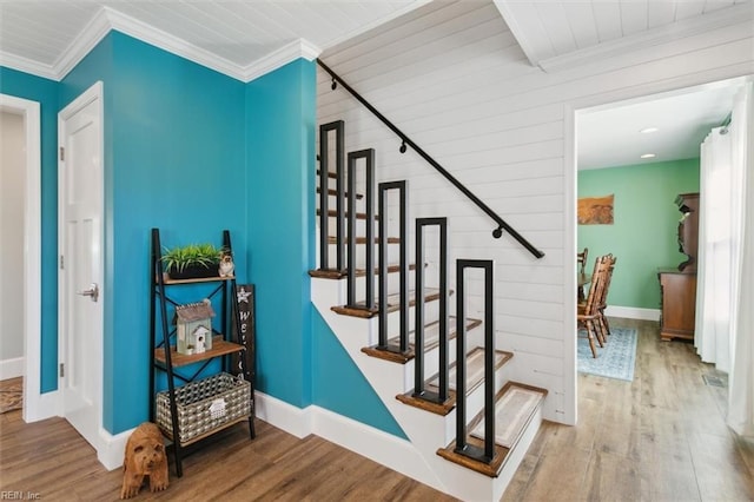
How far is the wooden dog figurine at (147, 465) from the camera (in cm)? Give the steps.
Edges: (151, 422), (151, 491)
True span ≈ 32.5 cm
Span in the image = 491 − 422 = 69 px
Focal length ≈ 370 px
Distance from the camera = focal length × true span ÷ span in the image = 370 × 32.5 ÷ 69 = 174.3 cm
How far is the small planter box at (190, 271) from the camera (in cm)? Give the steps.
Edges: (167, 273), (219, 270)
True span ≈ 28.9 cm
Span in the image = √((219 − 167)² + (273 − 270)²) = 52 px
Distance from the camera = focal length × true span ÷ span in the image = 370 × 28.9 ÷ 52 = 205.6 cm
